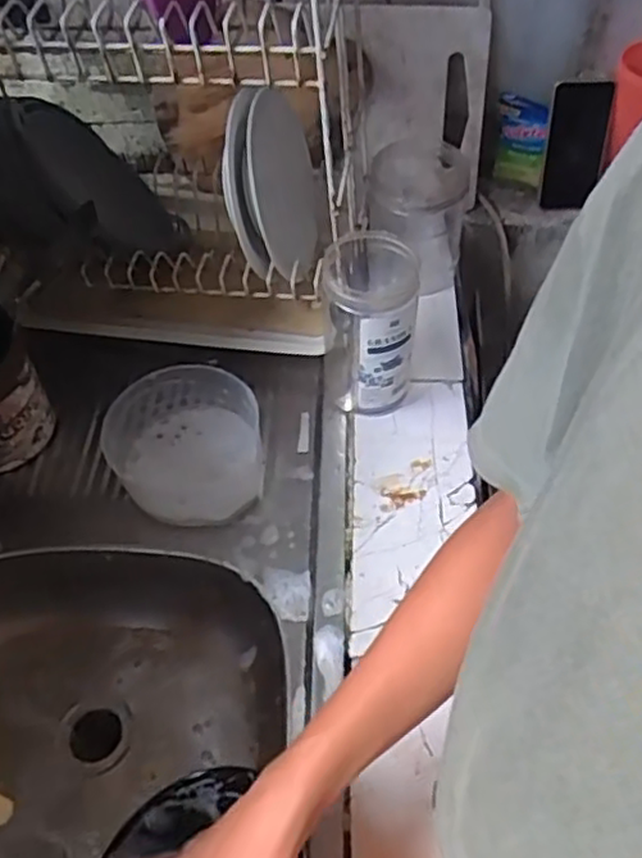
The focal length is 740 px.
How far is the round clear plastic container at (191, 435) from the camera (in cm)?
71.2
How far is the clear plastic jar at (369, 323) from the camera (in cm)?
72.6
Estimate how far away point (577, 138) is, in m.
0.941
